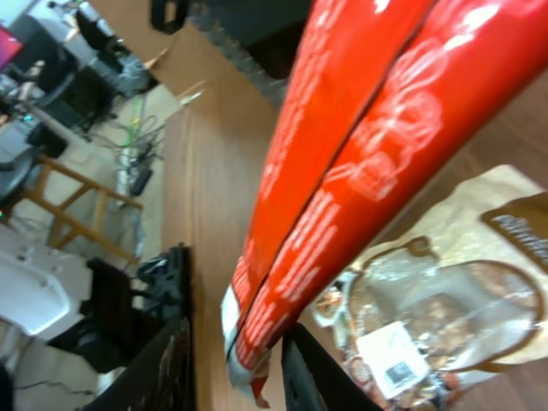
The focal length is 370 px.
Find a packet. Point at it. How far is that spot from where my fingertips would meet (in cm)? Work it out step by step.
Where the fingertips would meet: at (238, 339), depth ≈ 9.5 cm
Packet: at (464, 300), depth ≈ 28.3 cm
Ahead = object depth - fingertip depth = 28.3 - 9.5 = 18.8 cm
Right of the fingertips ≈ 17.3 cm
Down from the fingertips ≈ 4.0 cm
Total distance = √(ahead² + right² + down²) = √(18.8² + 17.3² + 4.0²) = 25.9 cm
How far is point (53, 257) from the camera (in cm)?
32.3
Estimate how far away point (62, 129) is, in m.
3.233
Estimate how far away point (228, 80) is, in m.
0.773
